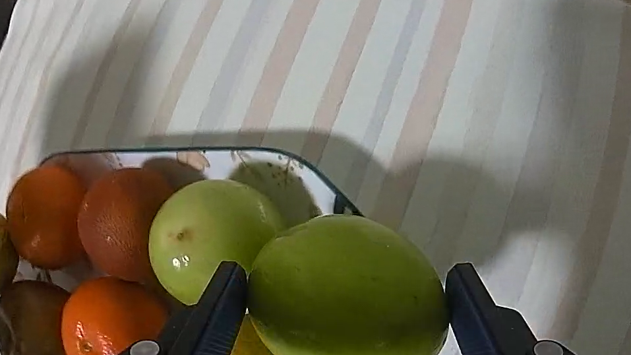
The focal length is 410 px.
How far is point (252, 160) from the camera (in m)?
0.174
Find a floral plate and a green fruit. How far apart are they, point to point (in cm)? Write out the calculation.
Floral plate: pixel (294, 185), depth ≈ 17.1 cm
Green fruit: pixel (345, 301), depth ≈ 9.4 cm
Offset across the image ≈ 3.2 cm
Depth offset = 17.1 − 9.4 = 7.7 cm
Total distance = √(offset across the image² + depth offset²) = √(3.2² + 7.7²) = 8.3 cm
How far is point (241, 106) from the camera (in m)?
0.212
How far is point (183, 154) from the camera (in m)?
0.185
